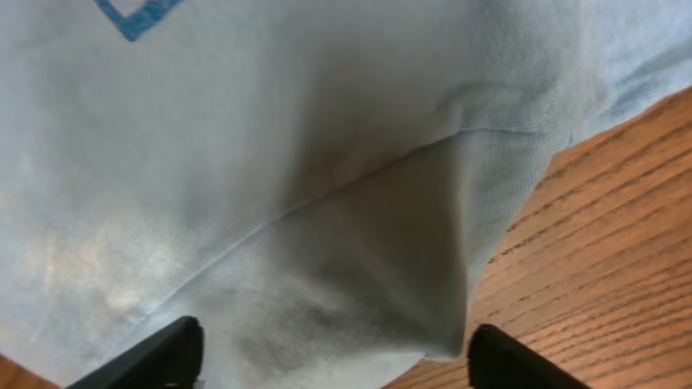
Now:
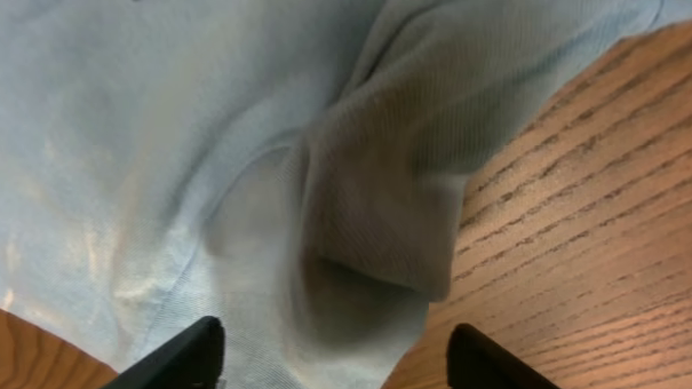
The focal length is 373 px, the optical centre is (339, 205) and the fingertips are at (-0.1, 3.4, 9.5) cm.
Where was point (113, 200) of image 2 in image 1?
[82, 216]
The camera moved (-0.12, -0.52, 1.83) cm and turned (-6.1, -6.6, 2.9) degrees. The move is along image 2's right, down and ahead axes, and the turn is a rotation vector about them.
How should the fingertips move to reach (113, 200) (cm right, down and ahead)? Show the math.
Same point in image 1: (82, 216)
Lens distortion: small
With the camera's turn undone = (82, 216) rotated by (6.1, 6.6, -2.9) degrees = (141, 188)
Shift in x = 141 - 113 = 28 px
Pixels from centre = 141 - 339 = -198 px
Depth = (focal length · move right - pixels from centre · move ahead) / shift = (373 · (-0.12) - (-198) · 1.83) / 28 = (-44.76 - (-362.34)) / 28 = 317.58 / 28 = 11.3 cm
Right of the camera = (x - centre x) · depth / focal length = (113 - 339) · 11.3 / 373 = -6.8 cm
Down from the camera = (y - centre y) · depth / focal length = (200 - 205) · 11.3 / 373 = -0.2 cm
From the fingertips = (right, down, depth) - fingertips = (-6.8, -0.2, 11.3) - (-0.1, 3.4, 9.5) = (-6.7, -3.6, 1.8) cm
Between the fingers? no
